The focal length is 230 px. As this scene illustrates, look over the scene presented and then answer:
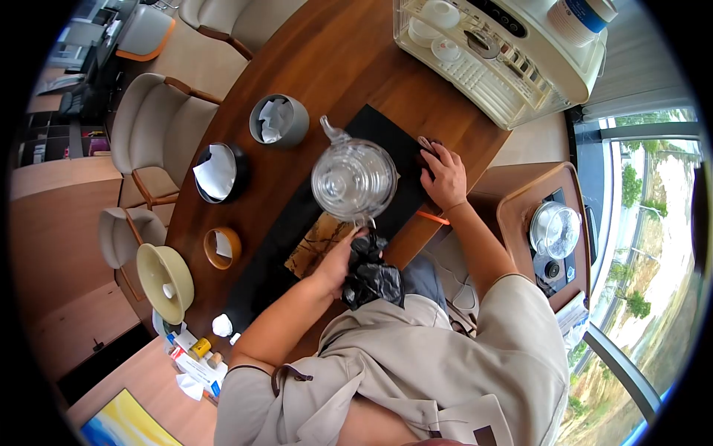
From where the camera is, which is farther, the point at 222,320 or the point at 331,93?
the point at 222,320

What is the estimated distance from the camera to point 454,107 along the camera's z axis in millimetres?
500

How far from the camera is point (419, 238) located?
1.886 ft

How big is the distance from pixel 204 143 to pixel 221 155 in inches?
5.01

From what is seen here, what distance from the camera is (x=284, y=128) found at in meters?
0.548

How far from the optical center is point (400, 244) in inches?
21.99

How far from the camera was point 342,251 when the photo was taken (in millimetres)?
334

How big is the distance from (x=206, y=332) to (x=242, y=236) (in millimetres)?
639

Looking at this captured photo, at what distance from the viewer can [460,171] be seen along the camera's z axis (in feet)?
1.485

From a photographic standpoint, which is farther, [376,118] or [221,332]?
[221,332]

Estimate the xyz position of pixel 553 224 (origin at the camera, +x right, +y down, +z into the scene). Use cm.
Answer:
(55.2, 1.0, 48.3)

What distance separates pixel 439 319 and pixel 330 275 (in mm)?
308

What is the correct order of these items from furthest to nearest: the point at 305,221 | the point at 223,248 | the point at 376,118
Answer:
1. the point at 223,248
2. the point at 305,221
3. the point at 376,118

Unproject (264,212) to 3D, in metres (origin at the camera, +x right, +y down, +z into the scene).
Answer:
(-0.272, -0.023, 0.607)

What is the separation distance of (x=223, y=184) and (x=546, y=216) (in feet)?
3.187

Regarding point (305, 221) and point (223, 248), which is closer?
point (305, 221)

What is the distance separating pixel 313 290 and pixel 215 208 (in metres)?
0.543

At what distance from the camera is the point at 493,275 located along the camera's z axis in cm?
34.0

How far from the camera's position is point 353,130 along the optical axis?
1.692 feet

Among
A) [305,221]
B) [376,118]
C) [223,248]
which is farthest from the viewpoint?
[223,248]

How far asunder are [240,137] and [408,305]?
66.5 centimetres

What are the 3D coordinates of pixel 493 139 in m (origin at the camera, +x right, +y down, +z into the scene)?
(0.351, -0.213, 0.506)

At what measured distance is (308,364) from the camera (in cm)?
26.6
